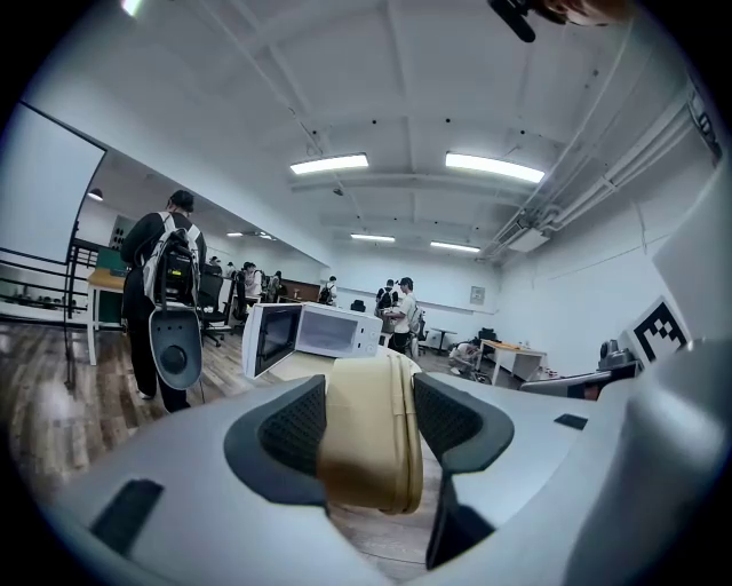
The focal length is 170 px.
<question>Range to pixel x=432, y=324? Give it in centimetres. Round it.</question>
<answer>498 cm</answer>
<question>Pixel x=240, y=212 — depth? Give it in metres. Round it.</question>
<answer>2.47 m</answer>
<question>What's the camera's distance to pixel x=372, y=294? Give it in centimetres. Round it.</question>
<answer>551 cm</answer>
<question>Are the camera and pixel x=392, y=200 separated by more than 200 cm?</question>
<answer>yes</answer>
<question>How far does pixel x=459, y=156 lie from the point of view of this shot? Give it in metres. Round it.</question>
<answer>1.44 m</answer>
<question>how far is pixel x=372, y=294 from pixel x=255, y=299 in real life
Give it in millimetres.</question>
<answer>3357 mm</answer>
